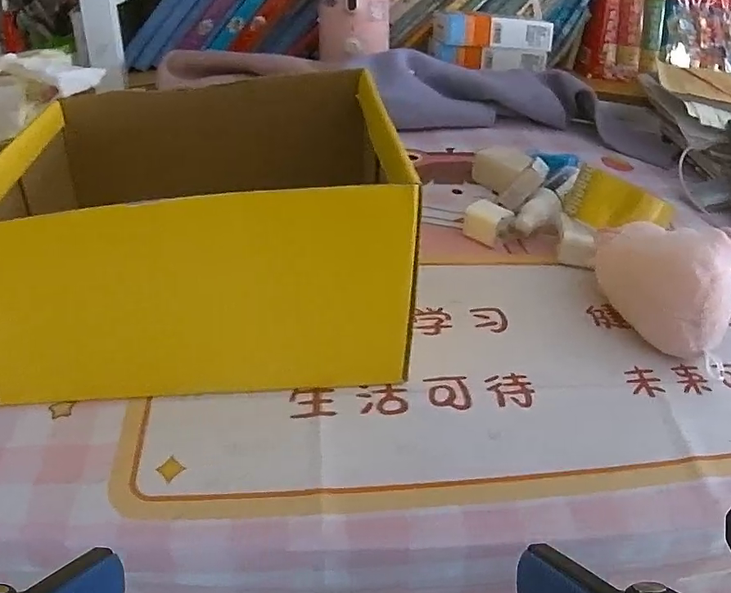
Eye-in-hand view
The offset in depth of pixel x=65, y=408 relative to pixel x=214, y=527 is 55 mm.
Measured in 3D, the distance from pixel x=116, y=508 to pixel x=214, y=527 is 50 mm.
As the crow flies, pixel x=199, y=309 to pixel x=600, y=339 is 244 mm.
In this image, the depth of pixel x=116, y=508 is roughly 257 mm.
